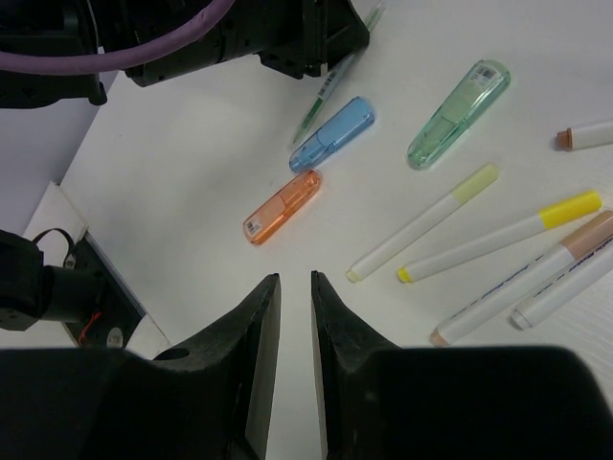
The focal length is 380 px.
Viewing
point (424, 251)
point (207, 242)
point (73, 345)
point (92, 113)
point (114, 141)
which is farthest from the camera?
point (92, 113)

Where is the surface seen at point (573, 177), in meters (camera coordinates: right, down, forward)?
(0.157, -0.032, 0.222)

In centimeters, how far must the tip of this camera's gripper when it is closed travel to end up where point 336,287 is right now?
14.5

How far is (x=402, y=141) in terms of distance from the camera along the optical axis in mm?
292

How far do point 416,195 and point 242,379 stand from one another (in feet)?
0.760

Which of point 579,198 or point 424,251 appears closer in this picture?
point 579,198

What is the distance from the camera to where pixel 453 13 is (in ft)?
0.970

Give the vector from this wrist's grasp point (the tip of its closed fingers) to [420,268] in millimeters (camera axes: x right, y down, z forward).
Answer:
(80, 5, 102)

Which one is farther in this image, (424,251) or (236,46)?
(424,251)

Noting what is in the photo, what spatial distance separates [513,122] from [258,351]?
0.799ft

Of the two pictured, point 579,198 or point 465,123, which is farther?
point 465,123

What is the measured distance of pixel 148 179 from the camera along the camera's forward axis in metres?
0.474

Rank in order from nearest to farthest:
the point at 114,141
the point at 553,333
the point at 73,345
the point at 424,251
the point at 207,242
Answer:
1. the point at 553,333
2. the point at 424,251
3. the point at 207,242
4. the point at 73,345
5. the point at 114,141

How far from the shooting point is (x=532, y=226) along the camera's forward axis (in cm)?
22.2

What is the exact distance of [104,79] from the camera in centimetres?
62.4

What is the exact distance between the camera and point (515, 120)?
9.78 inches

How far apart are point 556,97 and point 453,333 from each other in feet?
0.537

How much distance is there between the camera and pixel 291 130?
35.9cm

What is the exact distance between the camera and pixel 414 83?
0.299m

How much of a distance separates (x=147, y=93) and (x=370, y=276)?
1.439 ft

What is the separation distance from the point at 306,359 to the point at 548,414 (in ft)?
0.893

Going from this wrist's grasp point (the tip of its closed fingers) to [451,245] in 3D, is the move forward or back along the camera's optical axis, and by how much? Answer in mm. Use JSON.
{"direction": "forward", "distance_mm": 101}

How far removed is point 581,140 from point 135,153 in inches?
19.39

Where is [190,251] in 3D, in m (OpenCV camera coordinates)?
(-0.124, 0.020, 0.396)

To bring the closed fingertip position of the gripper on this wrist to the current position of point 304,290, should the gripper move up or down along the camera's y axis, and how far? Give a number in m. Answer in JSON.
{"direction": "down", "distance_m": 0.028}

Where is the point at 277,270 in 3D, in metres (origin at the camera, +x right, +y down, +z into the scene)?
(-0.027, 0.033, 0.325)

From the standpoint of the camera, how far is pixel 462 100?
26.2 centimetres
